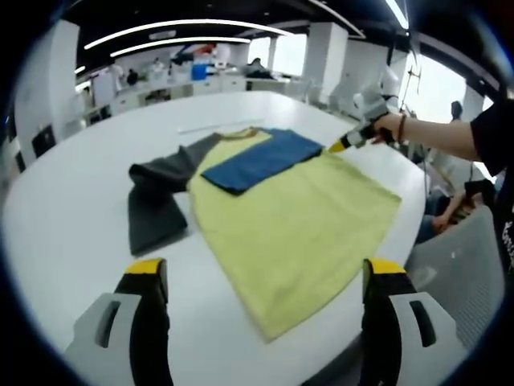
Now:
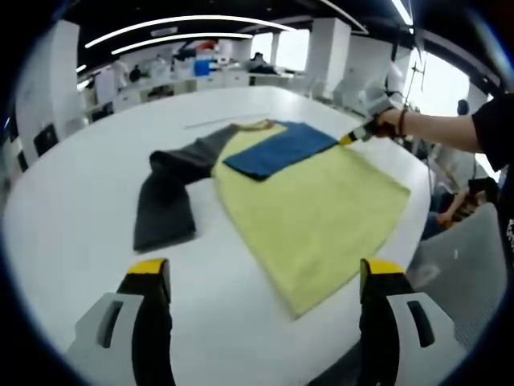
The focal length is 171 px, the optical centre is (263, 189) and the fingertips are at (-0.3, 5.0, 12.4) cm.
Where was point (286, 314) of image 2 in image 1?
[259, 337]
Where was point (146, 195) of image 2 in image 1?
[133, 204]
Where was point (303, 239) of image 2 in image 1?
[280, 257]
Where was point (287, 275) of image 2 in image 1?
[261, 297]
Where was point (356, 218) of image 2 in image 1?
[342, 230]
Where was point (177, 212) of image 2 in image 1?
[168, 215]
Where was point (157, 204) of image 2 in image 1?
[147, 211]
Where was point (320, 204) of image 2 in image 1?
[304, 215]
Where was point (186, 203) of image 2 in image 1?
[175, 207]
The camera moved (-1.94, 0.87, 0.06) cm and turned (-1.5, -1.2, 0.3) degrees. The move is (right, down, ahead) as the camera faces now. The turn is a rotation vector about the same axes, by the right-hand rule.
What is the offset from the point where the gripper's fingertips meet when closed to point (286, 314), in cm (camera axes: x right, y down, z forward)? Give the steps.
In image 1: (259, 337)
Lens distortion: too large to triangulate
Depth ~ 13.2 cm
Right of the camera ~ 2.2 cm
Down from the camera ~ 12.0 cm
Offset = (right, down, depth) - fingertips = (2.2, 12.0, 13.2) - (-0.3, 5.0, 12.4) = (2.5, 7.0, 0.8) cm
Between the fingers? no
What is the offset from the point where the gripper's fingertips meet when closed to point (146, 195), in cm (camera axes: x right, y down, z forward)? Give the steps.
In image 1: (133, 204)
Lens distortion: too large to triangulate
Depth ~ 21.8 cm
Right of the camera ~ -18.0 cm
Down from the camera ~ 0.8 cm
Offset = (right, down, depth) - fingertips = (-18.0, 0.8, 21.8) - (-0.3, 5.0, 12.4) = (-17.7, -4.2, 9.4) cm
Between the fingers? no
